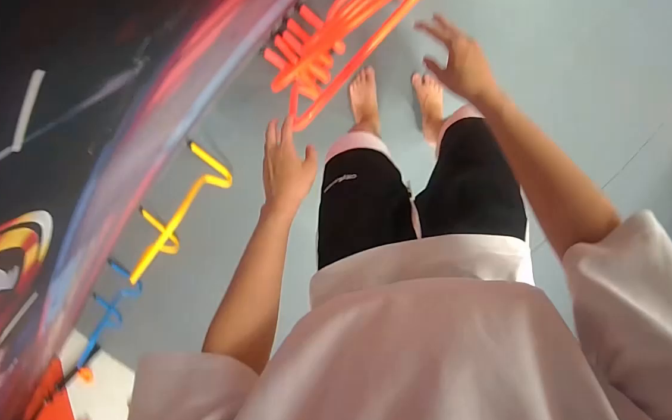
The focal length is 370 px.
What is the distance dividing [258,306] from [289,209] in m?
0.147

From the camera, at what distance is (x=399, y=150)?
1186 mm

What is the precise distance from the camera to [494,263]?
0.461 m

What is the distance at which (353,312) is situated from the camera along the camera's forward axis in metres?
0.363

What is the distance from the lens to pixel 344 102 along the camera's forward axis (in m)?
1.189

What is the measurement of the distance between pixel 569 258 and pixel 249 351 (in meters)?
0.356

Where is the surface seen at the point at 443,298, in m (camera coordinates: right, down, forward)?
(0.103, 0.087, 0.337)

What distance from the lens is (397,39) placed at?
1105mm

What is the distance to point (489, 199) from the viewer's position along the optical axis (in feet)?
1.780

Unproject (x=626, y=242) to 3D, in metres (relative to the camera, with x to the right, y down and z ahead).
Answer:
(0.253, 0.036, 0.245)

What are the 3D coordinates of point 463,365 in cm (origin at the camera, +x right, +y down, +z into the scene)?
(9.1, 11.4, 23.6)

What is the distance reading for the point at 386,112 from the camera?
1164mm

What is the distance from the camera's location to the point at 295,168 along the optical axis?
53.7 cm

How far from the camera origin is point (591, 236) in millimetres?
279

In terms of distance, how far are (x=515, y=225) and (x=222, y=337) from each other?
1.443 ft
